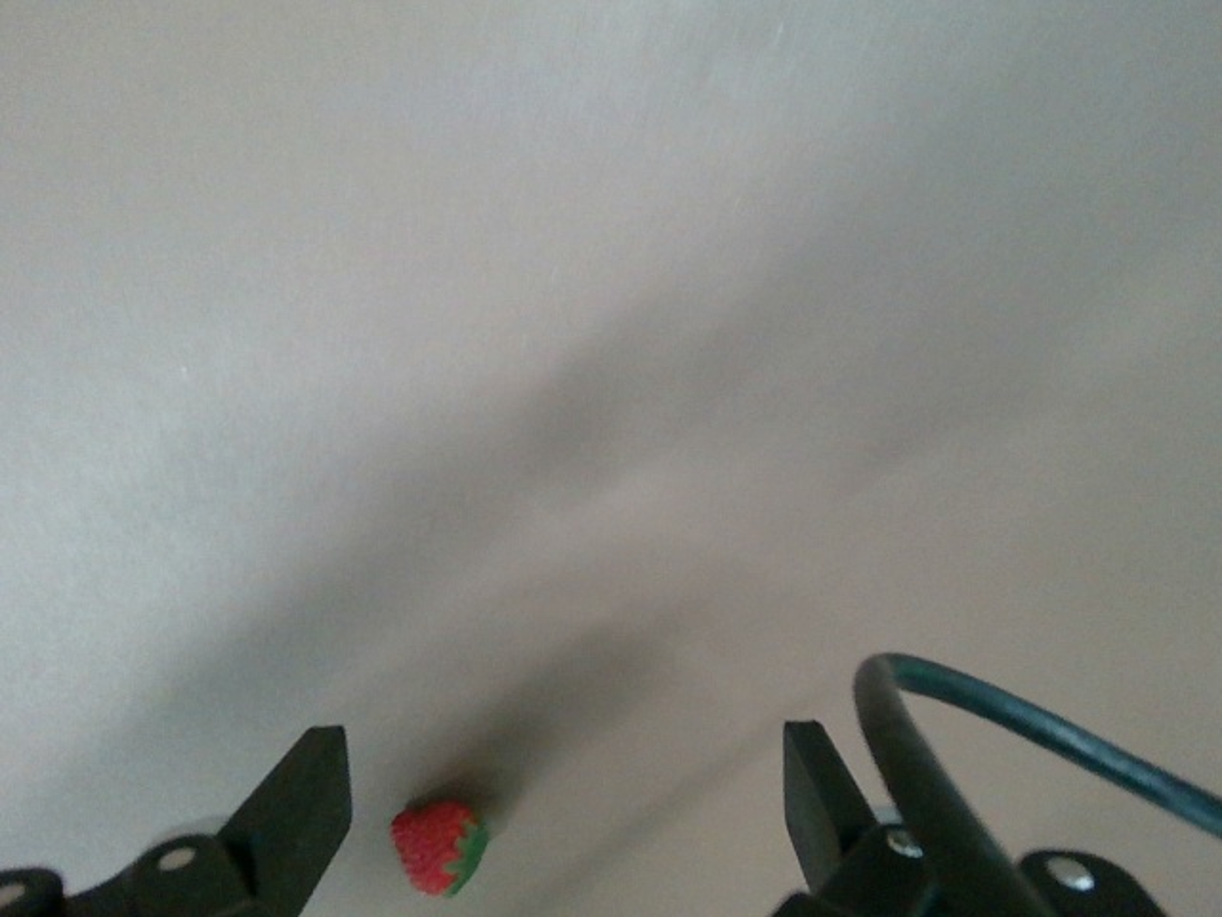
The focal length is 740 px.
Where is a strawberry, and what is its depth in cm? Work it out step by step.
Position in the image: (440, 847)
Edges: (402, 862), (487, 828)
Size in the image = sqrt((487 - 402)^2 + (862 - 828)^2) = 92 px
True size ≈ 3.4 cm
Depth = focal length * true size / size in the image = 740 * 3.4 / 92 = 27.3 cm
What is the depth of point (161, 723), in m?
0.27
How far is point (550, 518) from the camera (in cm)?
26.2
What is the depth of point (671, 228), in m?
0.24
